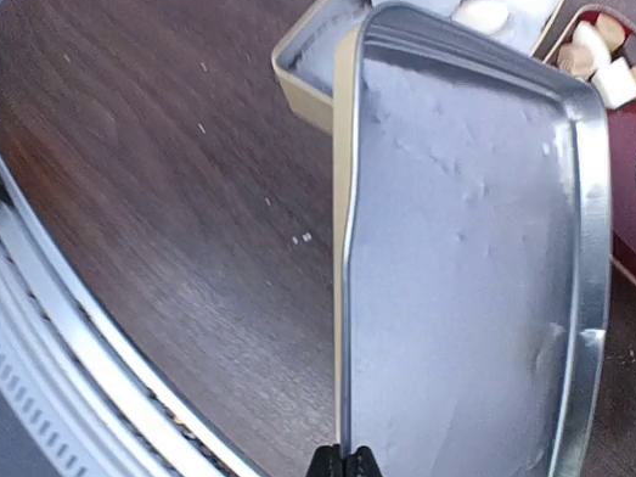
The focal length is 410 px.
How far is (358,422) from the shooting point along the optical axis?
97 mm

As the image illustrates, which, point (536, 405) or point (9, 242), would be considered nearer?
point (536, 405)

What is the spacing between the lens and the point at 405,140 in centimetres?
10.6

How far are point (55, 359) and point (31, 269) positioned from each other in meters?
0.07

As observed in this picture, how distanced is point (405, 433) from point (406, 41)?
11.0 centimetres

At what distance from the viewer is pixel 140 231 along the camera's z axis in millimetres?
252

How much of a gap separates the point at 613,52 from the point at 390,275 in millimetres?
258

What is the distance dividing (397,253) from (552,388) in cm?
10.4

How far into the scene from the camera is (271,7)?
266mm

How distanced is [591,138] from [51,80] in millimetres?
382

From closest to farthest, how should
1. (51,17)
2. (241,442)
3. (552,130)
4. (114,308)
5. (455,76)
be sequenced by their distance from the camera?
1. (455,76)
2. (552,130)
3. (241,442)
4. (114,308)
5. (51,17)

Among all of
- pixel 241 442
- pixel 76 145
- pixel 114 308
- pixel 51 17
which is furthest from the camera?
pixel 51 17

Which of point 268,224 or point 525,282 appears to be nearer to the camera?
point 525,282

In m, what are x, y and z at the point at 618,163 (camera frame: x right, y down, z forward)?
(0.195, -0.049, 0.216)

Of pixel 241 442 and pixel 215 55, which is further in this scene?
pixel 215 55

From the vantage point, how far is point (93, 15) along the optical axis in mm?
292

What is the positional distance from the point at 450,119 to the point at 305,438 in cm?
19.0

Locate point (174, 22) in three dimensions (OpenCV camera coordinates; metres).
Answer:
(-0.112, -0.166, 0.276)

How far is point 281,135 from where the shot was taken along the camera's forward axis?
24.9cm

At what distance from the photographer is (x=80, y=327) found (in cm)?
24.7

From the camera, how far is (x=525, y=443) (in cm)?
13.7

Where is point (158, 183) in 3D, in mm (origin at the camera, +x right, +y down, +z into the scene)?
(-104, -36, 255)

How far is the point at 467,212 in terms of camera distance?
4.57 inches
